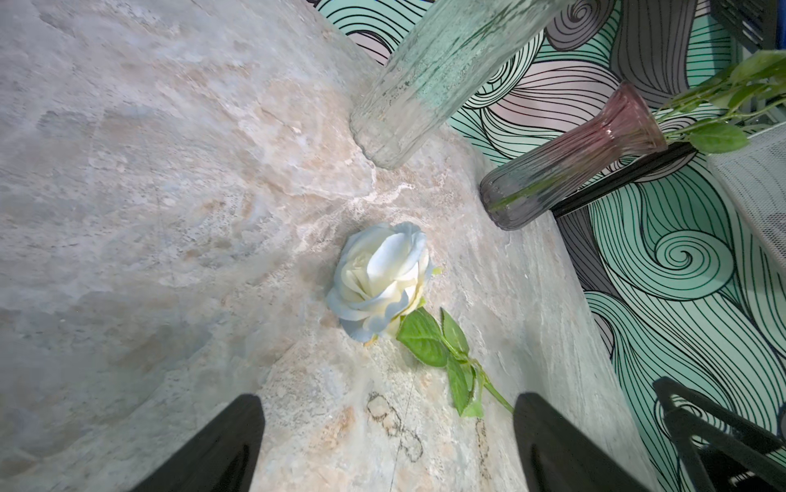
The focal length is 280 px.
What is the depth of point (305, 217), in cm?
21.5
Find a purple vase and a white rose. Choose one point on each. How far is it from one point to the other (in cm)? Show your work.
Purple vase: pixel (525, 187), depth ≈ 42.4 cm
White rose: pixel (383, 270), depth ≈ 18.1 cm
Difference in the image plane ≈ 23.9 cm
Depth difference = 42.4 - 18.1 = 24.3 cm
Distance = √(difference in the image plane² + depth difference²) = √(23.9² + 24.3²) = 34.1 cm
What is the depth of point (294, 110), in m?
0.253
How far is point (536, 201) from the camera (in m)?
0.429
